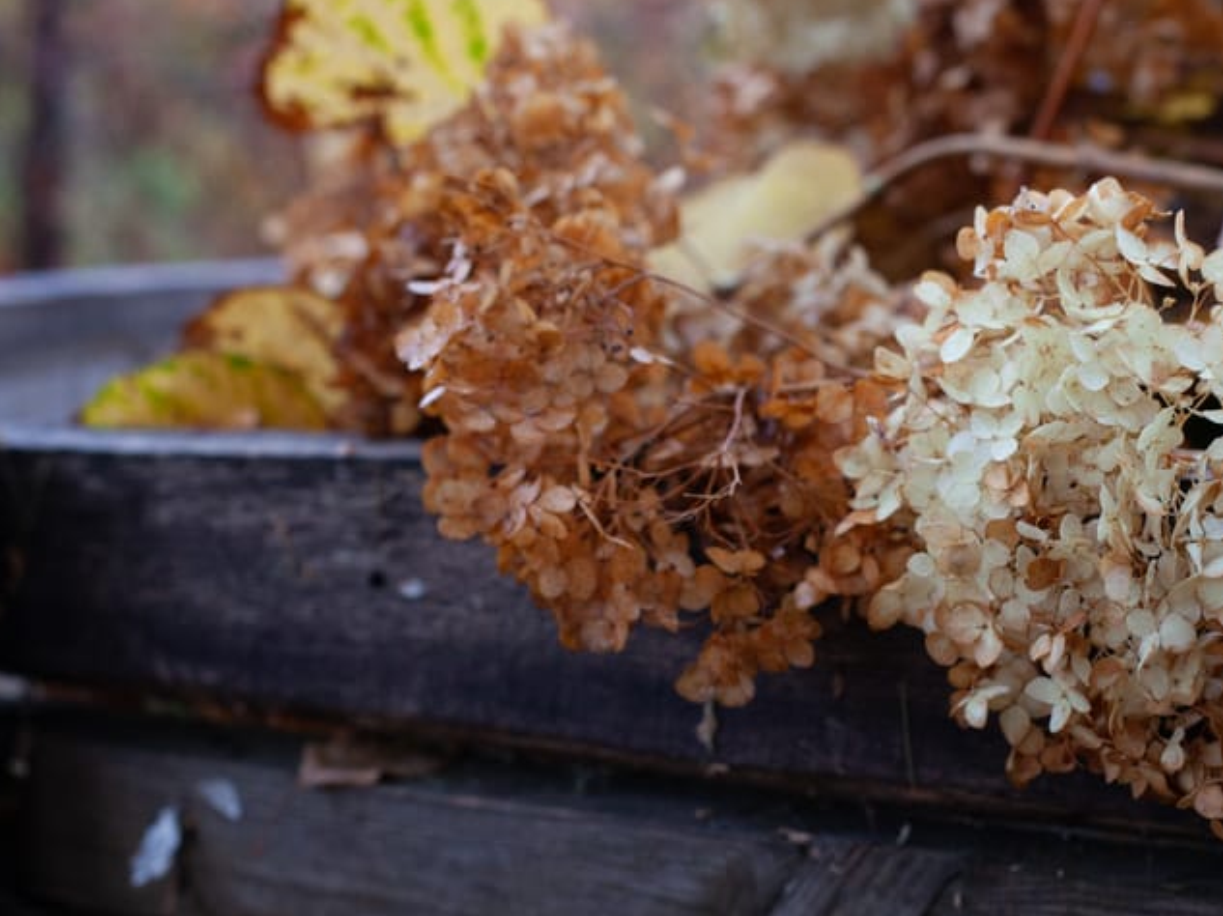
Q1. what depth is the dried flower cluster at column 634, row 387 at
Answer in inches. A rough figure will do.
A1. About 25 inches.

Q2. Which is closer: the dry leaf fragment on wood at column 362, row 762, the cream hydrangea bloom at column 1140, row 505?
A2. The cream hydrangea bloom.

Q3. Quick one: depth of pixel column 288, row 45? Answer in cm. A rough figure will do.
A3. About 87 centimetres.

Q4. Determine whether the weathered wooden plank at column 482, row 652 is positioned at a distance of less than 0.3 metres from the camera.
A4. No.

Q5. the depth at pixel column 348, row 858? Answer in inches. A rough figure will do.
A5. About 31 inches.

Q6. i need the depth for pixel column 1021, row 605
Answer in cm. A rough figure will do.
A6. About 57 centimetres.

